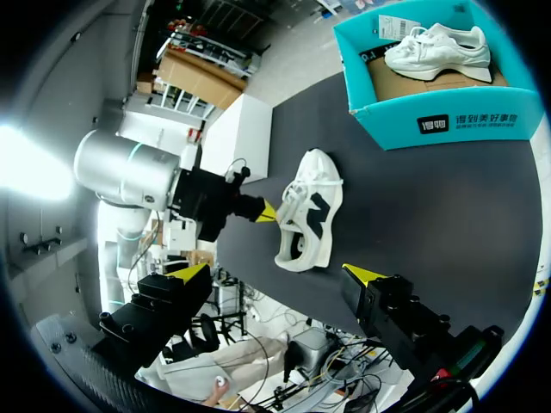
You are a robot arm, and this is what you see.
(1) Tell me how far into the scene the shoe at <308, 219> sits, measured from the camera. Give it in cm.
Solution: 36.8 centimeters.
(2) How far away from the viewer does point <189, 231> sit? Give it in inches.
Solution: 142.8 inches.
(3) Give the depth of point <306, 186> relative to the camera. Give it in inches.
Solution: 15.3 inches.
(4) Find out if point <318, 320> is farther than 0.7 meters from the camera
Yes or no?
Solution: No.
